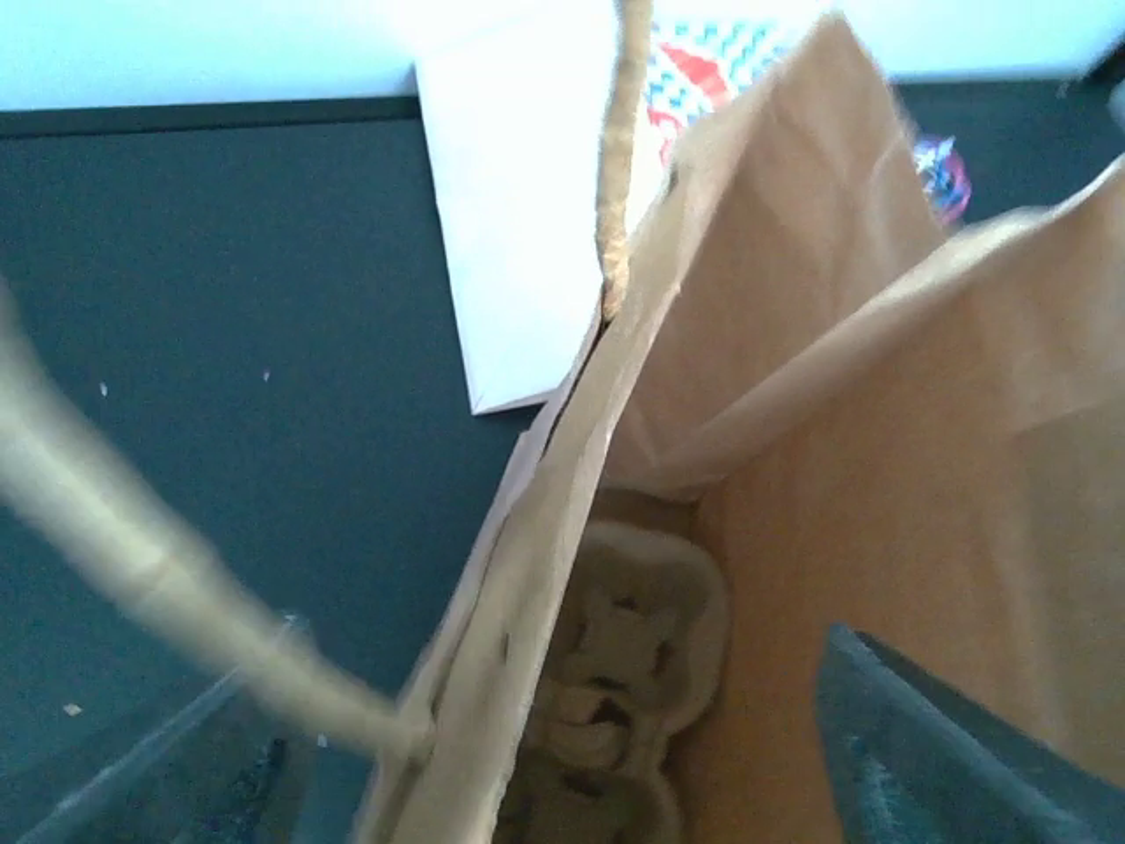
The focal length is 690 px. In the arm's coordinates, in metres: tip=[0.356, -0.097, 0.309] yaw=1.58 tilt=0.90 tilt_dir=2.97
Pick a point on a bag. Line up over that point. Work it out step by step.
Bag: at (869, 405)
Going straight down, the gripper lands at: (446, 719)
Error right in the image ≈ 0.134 m
Error up in the image ≈ 0.104 m
Image right, in the arm's axes = (cos(yaw), sin(yaw)) = (cos(1.58), sin(1.58)) = (-0.009, 1.000)
Image up, in the arm's axes = (-sin(yaw), cos(yaw)) = (-1.000, -0.009)
Move = error right × image right + error up × image up = 0.134 × (-0.009, 1.000) + 0.104 × (-1.000, -0.009) = (-0.105, 0.133) m
New position = tip + move = (0.356, -0.097) + (-0.105, 0.133) = (0.251, 0.036) m
Distance to move = √((-0.105)² + 0.133²) = 0.169 m
Already lined up (within 0.02 m)? 0.169 ≥ 0.02, so no
